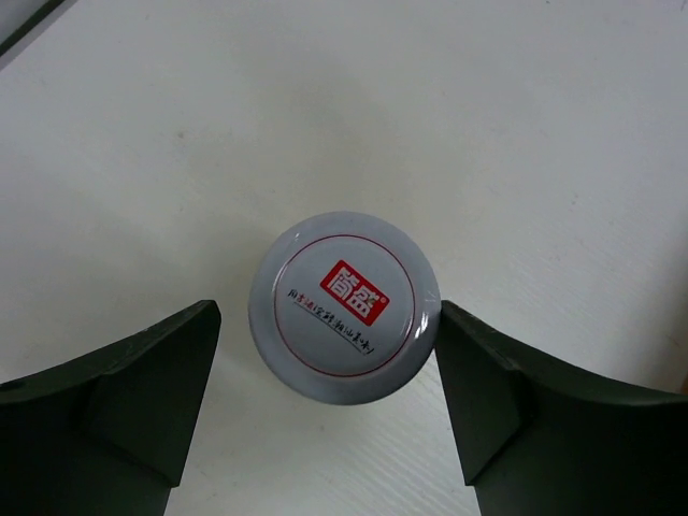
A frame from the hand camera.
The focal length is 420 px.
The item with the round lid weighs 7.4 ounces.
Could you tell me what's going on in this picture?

A round, pale grey lid with a red logo and a line of small writing sits on a whitish surface. Black gripper fingers reach in from the lower left and lower right, on either side of it. The rest of the surface is mostly bare, with a few faint specks.

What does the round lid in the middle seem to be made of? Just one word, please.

Plastic

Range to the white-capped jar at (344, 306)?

13.2 cm.

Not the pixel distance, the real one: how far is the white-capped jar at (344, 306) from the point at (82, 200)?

17.6 cm.

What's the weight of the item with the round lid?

7.4 ounces

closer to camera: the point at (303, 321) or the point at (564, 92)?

The point at (303, 321).

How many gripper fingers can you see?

There are two gripper fingers in view.

